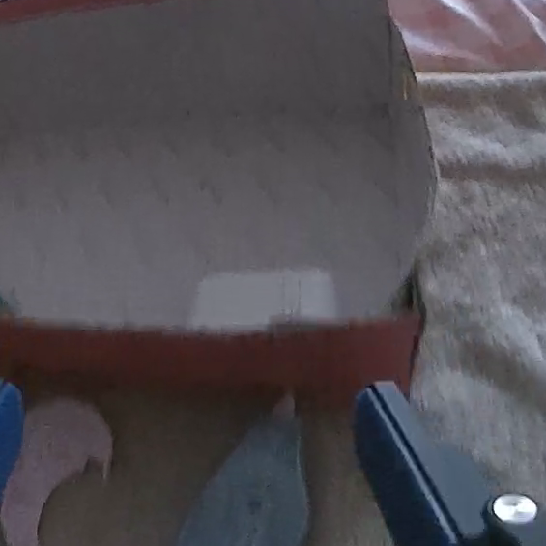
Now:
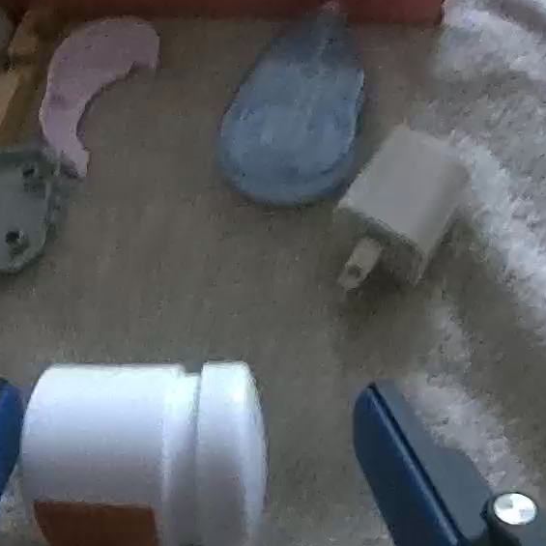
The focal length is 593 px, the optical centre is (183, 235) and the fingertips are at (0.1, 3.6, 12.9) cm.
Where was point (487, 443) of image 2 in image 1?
out of view
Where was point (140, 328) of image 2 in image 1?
out of view
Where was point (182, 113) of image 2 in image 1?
[135, 521]
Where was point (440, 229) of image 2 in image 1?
out of view
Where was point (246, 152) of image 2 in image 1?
out of view
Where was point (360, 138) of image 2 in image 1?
out of view
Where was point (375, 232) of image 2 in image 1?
out of view
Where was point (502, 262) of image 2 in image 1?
out of view
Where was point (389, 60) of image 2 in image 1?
[344, 451]
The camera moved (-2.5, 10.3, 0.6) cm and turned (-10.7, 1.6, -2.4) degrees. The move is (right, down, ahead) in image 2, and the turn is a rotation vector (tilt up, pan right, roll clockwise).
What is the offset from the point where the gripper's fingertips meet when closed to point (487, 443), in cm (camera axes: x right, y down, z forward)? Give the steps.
In image 1: out of view, so can't triangulate
Estimated depth: about 12.1 cm
Right of the camera: about 7.2 cm
Down from the camera: about 4.9 cm
Offset = (right, down, depth) - fingertips = (7.2, 4.9, 12.1) - (0.1, 3.6, 12.9) = (7.1, 1.3, -0.8) cm
Would the fingertips close on that exact spot? no
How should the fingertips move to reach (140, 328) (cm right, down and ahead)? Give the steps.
In image 1: out of view, so can't triangulate
Estimated depth: about 15.4 cm
Right of the camera = (x - centre x) * depth / focal length = (140 - 183) * 15.4 / 593 = -1.1 cm
Down from the camera = (y - centre y) * depth / focal length = (328 - 235) * 15.4 / 593 = 2.4 cm
Offset = (right, down, depth) - fingertips = (-1.1, 2.4, 15.4) - (0.1, 3.6, 12.9) = (-1.2, -1.2, 2.5) cm
Would the fingertips close on that exact spot? no
